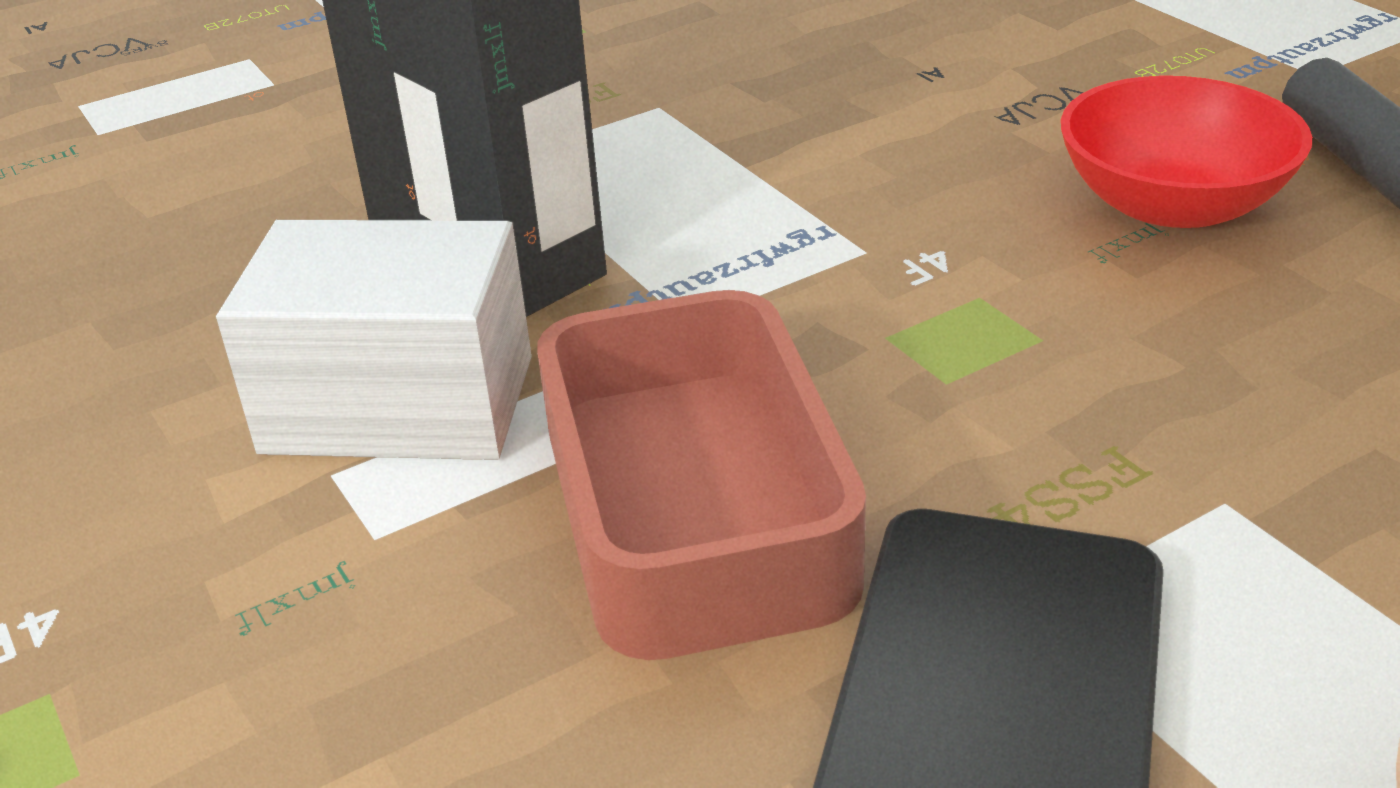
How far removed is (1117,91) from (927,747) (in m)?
0.29

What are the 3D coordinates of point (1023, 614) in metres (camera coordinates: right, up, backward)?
(0.076, -0.052, -0.352)

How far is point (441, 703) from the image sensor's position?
0.35m

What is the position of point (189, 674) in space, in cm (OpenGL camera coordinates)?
(-12.3, -6.8, -36.1)

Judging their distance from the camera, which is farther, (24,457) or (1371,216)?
(1371,216)

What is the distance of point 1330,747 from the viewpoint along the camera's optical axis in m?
0.33

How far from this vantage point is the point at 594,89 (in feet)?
1.99

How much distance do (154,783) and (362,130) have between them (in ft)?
0.78

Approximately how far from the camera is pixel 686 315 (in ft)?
1.40

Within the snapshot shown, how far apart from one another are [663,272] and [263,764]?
0.22m

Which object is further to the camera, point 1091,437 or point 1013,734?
point 1091,437

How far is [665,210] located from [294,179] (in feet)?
0.47

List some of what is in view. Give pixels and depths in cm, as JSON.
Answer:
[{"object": "tray", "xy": [700, 468], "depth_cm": 40.9}]

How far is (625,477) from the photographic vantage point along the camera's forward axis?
407mm

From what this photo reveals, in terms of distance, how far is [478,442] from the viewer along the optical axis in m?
0.42

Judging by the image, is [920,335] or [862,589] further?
[920,335]

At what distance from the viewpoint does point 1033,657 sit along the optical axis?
13.44 inches

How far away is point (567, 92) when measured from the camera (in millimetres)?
448
